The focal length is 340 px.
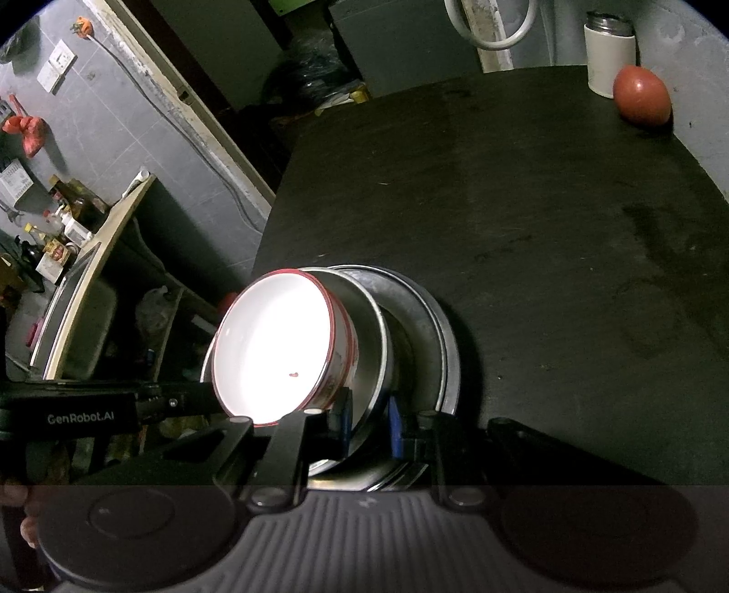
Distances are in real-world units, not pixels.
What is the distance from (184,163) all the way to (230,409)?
36.65 inches

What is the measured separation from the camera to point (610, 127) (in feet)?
0.843

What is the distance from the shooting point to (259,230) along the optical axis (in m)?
1.050

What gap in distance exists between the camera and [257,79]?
57.12 inches

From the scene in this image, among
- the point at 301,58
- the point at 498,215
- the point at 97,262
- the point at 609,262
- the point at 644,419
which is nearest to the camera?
the point at 644,419

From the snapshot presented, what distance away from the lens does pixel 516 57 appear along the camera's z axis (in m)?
0.524

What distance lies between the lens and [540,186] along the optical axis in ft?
0.837

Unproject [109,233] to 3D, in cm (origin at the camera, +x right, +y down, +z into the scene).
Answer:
(-75.7, -23.6, 73.4)

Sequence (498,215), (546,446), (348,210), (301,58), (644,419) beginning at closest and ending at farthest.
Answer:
(546,446), (644,419), (498,215), (348,210), (301,58)

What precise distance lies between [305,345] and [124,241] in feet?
3.393

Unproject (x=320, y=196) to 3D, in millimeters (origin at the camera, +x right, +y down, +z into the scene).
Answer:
(-57, -134, 360)

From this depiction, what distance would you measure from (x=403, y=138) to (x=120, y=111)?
83.6 centimetres

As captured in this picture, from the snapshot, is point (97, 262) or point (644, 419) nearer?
point (644, 419)

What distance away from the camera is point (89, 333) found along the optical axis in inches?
27.55

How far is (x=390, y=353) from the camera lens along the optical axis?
15.5 centimetres

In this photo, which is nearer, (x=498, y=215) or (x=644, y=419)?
(x=644, y=419)

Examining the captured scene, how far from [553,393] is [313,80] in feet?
5.603

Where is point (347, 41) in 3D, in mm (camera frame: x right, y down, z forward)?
(-77, -851, 793)

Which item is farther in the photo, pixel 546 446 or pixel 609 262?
pixel 609 262

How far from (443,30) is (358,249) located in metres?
0.958

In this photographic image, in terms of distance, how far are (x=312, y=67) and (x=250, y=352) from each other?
1689 millimetres

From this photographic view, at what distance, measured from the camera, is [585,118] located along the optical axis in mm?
275

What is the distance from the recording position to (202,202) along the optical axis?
3.043 feet
